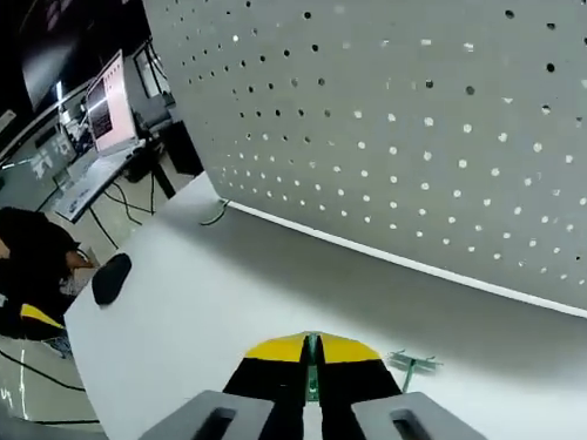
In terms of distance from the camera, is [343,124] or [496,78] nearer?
[496,78]

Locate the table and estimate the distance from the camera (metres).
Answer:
(201,293), 0.278 metres

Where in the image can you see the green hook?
[311,360]

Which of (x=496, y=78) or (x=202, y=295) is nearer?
(x=496, y=78)

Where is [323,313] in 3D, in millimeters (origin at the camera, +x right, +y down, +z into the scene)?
(28, 90, 224)

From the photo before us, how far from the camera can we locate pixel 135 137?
1.584 feet

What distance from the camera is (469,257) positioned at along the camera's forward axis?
0.18 meters

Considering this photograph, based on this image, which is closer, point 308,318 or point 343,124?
point 343,124

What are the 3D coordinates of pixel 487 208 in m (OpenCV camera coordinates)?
(0.141, -0.008, 0.141)

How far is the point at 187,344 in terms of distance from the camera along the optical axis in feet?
0.75

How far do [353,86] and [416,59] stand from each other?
49 mm

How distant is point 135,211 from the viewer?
2.29 meters

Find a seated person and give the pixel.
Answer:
[18, 264]

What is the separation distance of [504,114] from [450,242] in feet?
0.40

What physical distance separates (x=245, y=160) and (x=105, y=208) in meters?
3.44

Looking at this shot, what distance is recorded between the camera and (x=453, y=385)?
13.5 centimetres

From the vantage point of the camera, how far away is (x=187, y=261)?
0.33m

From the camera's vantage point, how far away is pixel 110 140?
545 mm

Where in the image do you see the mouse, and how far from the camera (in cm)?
(109, 277), 31.6 cm

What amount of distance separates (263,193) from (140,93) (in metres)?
5.84

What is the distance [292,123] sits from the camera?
0.678 ft

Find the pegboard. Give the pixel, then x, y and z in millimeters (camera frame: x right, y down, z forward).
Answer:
[447,106], at (92, -70, 118)
